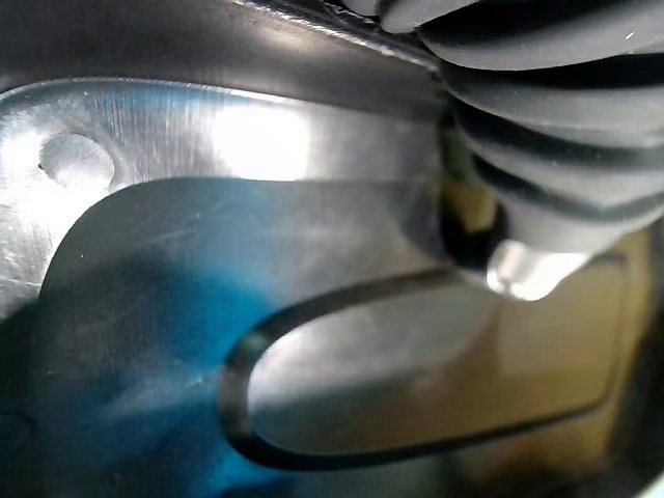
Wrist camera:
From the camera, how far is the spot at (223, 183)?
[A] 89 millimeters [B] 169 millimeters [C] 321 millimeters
A
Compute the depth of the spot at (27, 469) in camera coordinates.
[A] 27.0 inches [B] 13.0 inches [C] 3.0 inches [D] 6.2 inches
C
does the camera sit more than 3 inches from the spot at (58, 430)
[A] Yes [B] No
A
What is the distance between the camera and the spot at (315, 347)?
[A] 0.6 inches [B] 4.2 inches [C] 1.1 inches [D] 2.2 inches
B
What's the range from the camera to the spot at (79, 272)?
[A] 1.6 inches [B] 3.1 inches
B
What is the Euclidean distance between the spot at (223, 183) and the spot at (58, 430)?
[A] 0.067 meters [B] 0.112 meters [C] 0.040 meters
B
